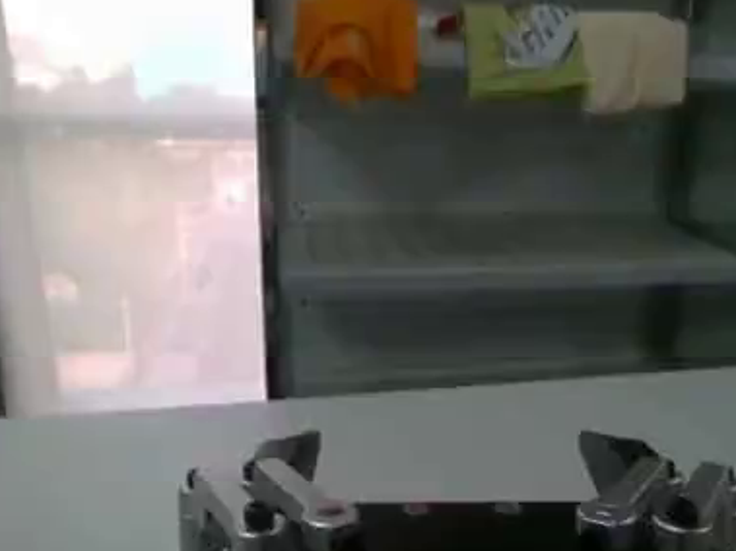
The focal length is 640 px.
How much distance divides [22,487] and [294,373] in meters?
1.113

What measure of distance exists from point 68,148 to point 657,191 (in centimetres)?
142.0

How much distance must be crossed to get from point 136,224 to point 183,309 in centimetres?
24.4

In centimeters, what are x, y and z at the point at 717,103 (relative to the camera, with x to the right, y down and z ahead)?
(83.0, -40.8, 146.7)

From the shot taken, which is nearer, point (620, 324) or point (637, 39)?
point (637, 39)

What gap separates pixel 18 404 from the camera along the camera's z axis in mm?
1740

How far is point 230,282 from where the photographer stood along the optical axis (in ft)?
5.524

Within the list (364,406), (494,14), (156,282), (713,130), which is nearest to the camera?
(364,406)

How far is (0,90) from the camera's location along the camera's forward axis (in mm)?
1529

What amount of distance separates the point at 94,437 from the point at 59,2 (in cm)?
134.7

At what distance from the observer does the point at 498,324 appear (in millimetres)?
1542

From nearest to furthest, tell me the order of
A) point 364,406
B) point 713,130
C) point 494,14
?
1. point 364,406
2. point 494,14
3. point 713,130

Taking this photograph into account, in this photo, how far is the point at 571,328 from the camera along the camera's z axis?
5.144 ft

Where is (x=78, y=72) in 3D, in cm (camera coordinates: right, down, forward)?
(-66.5, -46.8, 153.0)

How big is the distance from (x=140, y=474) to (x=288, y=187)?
41.45 inches

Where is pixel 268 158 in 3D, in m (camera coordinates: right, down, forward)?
(-0.197, -0.236, 1.315)

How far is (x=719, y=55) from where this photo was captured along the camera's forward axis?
1094mm

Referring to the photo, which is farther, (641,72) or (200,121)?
(200,121)

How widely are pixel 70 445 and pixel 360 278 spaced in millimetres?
643

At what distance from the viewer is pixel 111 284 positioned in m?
1.668

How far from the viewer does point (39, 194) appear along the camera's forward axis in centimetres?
159.8

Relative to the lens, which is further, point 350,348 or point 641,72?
point 350,348

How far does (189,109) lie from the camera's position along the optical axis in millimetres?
1564
